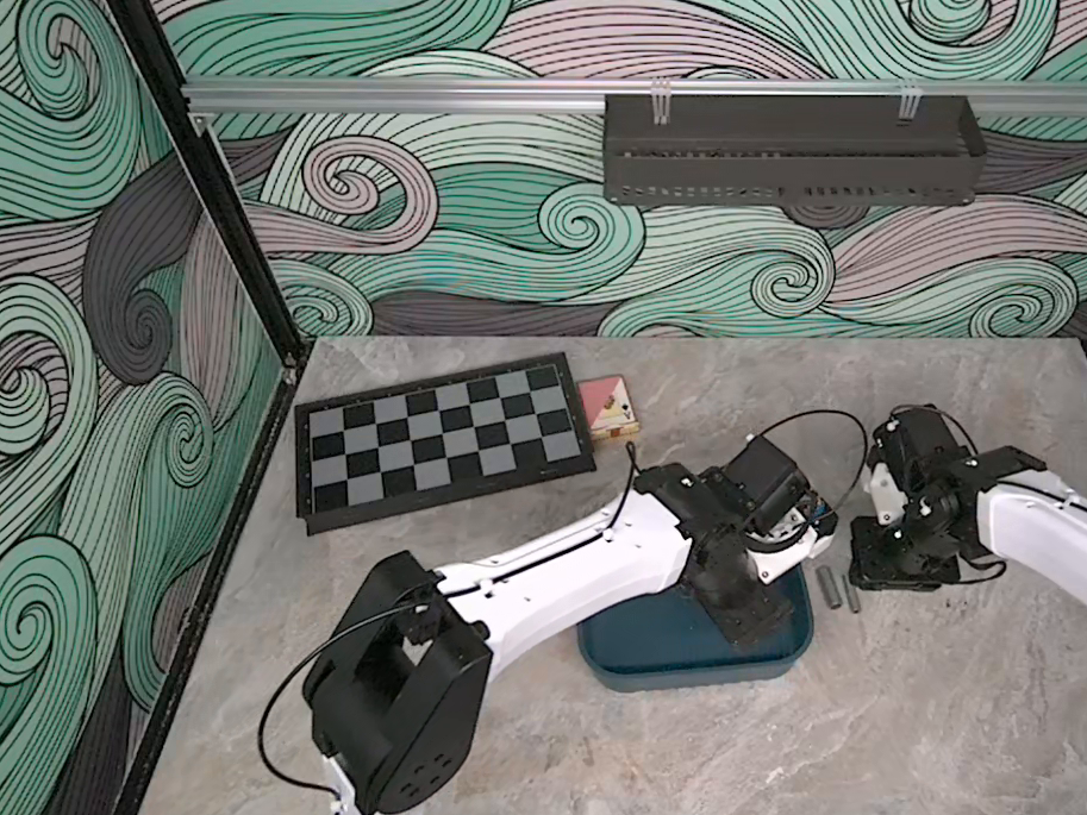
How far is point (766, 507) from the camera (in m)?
0.705
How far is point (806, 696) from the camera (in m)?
0.908
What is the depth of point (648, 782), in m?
0.853
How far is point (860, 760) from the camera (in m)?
0.867
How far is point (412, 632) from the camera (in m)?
0.533
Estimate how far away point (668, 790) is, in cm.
84.5
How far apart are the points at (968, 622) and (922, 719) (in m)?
0.129
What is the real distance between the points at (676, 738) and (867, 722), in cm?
19.7
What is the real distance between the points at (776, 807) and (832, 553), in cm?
25.0
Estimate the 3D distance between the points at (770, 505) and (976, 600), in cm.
40.6
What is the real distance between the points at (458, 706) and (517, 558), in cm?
9.7
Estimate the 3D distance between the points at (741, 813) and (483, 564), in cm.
46.0
